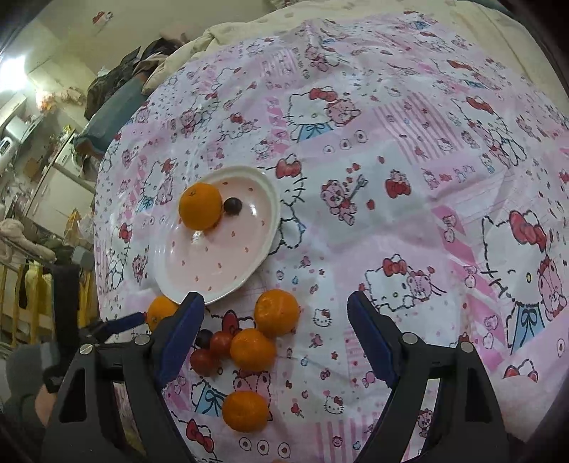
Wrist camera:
Between the large orange at (277, 311) and the small dark grape at (232, 206), the one that lies farther from the camera is the small dark grape.
The real width of the large orange at (277, 311) is roughly 4.1 cm.
The 3D distance between the small dark grape at (232, 206) and the pink plate at (212, 263) comes to 7.8 cm.
